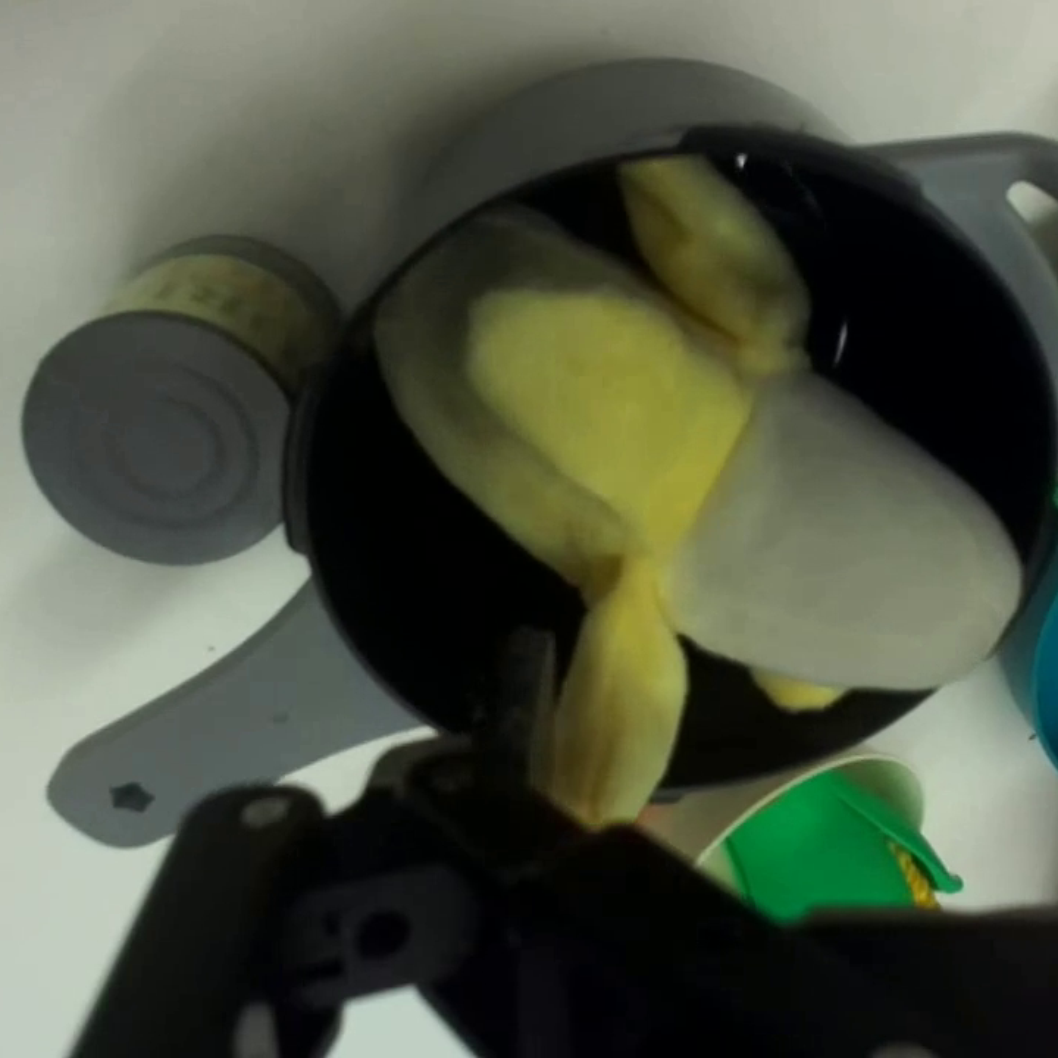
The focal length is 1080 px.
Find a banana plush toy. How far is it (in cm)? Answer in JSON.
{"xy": [747, 519], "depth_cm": 16.4}
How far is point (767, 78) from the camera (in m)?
0.217
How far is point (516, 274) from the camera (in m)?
0.160
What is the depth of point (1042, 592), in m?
0.257
